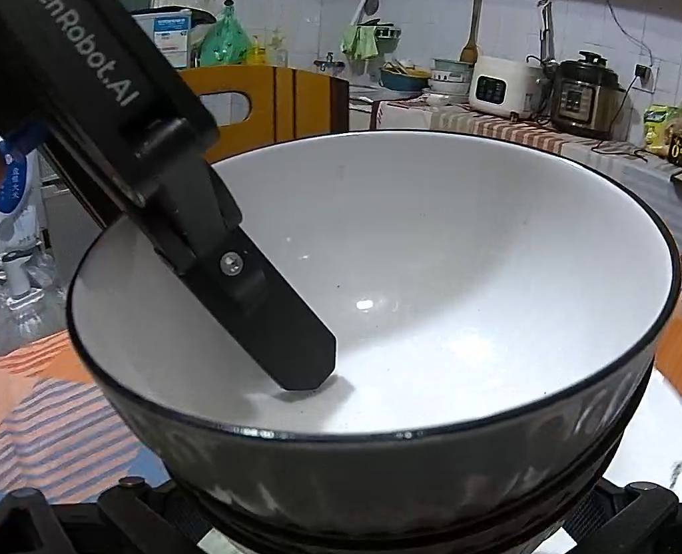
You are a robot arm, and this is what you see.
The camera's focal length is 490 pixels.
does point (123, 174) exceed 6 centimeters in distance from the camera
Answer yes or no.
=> yes
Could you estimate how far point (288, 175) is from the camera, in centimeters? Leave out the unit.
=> 14
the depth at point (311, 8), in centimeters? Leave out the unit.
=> 237
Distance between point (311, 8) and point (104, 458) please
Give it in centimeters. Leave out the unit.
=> 261
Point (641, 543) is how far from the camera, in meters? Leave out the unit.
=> 0.06
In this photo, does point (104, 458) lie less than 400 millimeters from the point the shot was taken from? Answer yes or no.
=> yes
